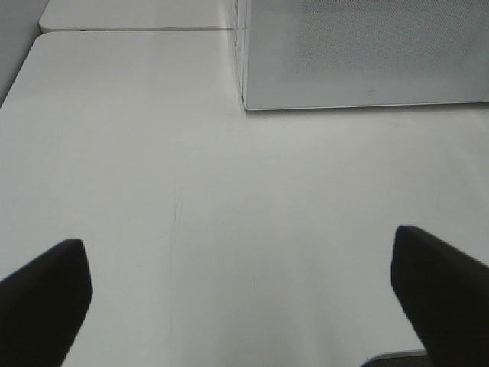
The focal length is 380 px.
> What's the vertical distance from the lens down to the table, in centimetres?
It's 35.8 cm up.
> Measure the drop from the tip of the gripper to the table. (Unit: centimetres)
The drop is 24.7 cm.
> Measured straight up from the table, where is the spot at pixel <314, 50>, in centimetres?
It's 10.2 cm up.
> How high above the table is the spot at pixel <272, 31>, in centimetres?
It's 13.3 cm up.
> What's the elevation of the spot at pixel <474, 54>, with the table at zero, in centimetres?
It's 8.9 cm up.
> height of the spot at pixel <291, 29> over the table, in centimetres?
Its height is 13.1 cm.
